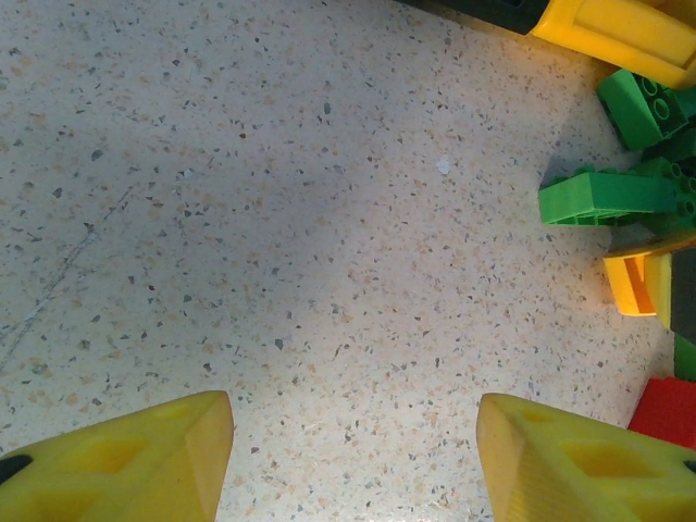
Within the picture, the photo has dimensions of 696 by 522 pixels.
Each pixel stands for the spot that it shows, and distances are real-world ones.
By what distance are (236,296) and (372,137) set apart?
0.096 meters

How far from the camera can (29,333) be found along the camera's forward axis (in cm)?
13.7

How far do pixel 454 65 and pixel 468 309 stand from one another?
0.128 metres

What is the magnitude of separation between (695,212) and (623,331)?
80 mm

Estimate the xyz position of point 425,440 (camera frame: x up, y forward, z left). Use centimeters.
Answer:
(-7.9, 18.3, -3.4)

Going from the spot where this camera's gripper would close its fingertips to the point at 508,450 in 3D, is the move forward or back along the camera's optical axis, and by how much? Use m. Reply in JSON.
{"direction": "back", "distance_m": 0.017}

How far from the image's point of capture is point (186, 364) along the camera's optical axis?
15.3 cm

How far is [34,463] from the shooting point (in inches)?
2.43

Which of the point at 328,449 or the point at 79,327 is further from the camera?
the point at 328,449

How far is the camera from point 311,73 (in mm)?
190

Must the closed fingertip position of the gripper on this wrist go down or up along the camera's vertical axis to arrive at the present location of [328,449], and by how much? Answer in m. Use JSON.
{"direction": "down", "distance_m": 0.041}

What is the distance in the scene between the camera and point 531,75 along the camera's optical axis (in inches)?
9.57

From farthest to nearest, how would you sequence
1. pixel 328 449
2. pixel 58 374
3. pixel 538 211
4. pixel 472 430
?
pixel 538 211, pixel 472 430, pixel 328 449, pixel 58 374

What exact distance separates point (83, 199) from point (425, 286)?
142 millimetres

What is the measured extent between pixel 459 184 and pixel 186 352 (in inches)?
5.79

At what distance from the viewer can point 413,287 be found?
0.193m

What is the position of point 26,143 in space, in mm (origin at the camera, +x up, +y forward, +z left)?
(41, 145, 111)

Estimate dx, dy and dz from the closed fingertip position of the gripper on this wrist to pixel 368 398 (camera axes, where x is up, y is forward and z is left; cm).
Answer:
(-2.3, 8.4, -0.7)

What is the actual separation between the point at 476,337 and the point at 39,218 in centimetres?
18.4

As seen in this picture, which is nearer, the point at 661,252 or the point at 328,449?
the point at 328,449

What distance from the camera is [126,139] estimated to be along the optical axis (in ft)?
0.516

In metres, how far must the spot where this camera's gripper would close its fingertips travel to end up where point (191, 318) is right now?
0.088

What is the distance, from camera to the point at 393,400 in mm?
181

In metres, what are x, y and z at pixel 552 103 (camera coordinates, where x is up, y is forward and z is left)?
(0.092, 0.246, -0.120)

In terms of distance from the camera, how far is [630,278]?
0.215m

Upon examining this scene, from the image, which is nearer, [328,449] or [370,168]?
[328,449]

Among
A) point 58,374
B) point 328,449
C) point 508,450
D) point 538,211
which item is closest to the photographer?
point 508,450
